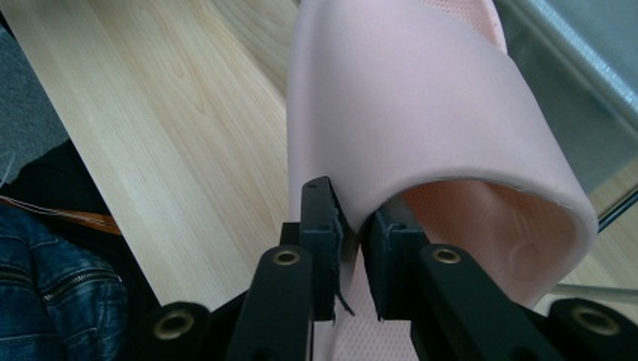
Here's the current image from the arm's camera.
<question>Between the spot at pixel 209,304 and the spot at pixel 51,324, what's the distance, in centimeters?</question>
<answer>That's roughly 14.2 centimeters.</answer>
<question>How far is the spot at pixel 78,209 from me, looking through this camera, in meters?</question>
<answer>Approximately 0.378 meters.</answer>
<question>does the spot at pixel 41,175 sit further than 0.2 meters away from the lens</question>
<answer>Yes</answer>
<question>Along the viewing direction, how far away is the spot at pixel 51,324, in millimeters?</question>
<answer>291 millimeters or so.</answer>
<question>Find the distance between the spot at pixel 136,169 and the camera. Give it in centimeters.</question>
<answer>I'd say 32.4 centimeters.</answer>
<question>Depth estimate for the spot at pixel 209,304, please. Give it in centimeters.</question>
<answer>Somewhere near 29.6 centimeters.</answer>
